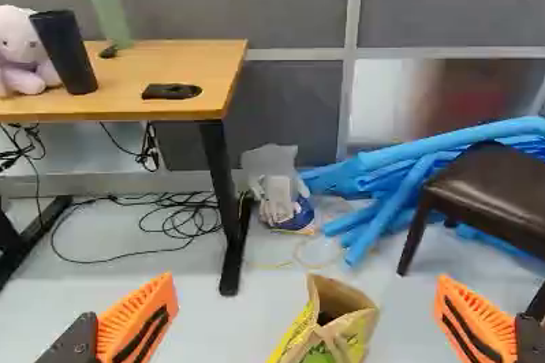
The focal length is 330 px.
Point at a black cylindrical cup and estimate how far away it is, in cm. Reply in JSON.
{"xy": [56, 27], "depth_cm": 66.1}
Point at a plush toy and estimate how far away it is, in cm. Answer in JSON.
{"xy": [2, 57], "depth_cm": 71.7}
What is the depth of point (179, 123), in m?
1.41
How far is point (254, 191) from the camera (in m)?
1.41
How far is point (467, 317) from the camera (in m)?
0.14
